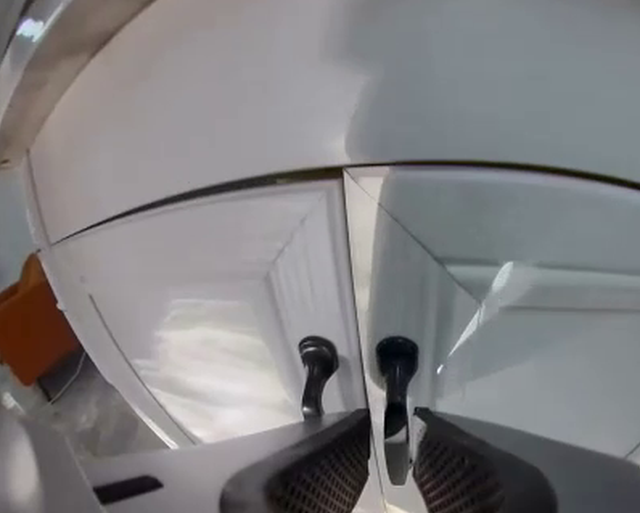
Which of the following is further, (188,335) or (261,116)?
(188,335)

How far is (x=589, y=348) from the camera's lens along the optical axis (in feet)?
0.204

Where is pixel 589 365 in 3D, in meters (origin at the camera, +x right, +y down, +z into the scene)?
(0.123, 0.050, 0.061)

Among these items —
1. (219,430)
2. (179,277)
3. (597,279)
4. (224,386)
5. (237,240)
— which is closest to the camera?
(597,279)

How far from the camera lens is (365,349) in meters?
0.105

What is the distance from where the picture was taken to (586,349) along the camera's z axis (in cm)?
6.3

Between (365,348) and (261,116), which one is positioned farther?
(365,348)

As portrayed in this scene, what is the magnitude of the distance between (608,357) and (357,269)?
12.8 centimetres

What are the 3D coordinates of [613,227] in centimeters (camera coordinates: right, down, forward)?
(10.4, -1.6, 4.8)

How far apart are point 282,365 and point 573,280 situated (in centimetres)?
12.8

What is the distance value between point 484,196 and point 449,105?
0.089 feet

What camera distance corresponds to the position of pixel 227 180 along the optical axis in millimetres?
88

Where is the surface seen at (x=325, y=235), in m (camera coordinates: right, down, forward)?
(0.002, -0.007, 0.082)

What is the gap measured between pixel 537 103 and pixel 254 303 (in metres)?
0.117

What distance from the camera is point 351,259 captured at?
82mm

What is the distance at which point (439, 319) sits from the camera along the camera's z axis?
0.076 metres

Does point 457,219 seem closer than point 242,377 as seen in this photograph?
Yes

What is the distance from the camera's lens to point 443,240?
0.067m

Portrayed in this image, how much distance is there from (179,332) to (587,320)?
0.654 feet

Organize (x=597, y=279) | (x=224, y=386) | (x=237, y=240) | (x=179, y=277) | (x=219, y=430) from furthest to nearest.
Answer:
(x=219, y=430) → (x=224, y=386) → (x=179, y=277) → (x=237, y=240) → (x=597, y=279)

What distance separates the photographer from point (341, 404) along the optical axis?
12.1 cm

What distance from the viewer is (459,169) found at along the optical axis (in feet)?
0.193

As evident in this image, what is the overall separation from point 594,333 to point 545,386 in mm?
37
